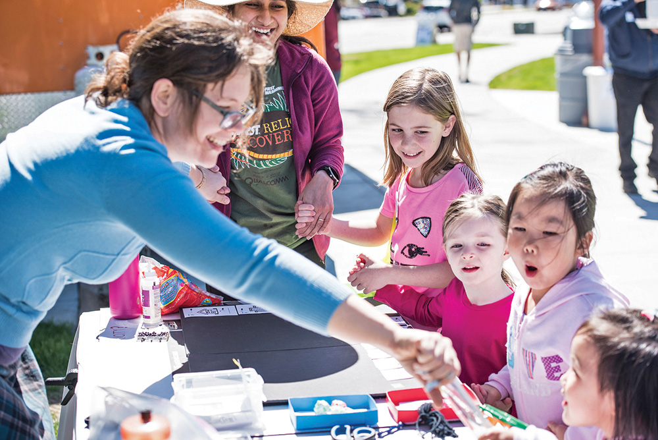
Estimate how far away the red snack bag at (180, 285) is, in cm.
236.1
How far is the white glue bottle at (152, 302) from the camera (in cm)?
223.6
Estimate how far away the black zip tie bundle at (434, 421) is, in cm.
164.1
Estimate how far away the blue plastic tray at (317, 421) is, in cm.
164.3
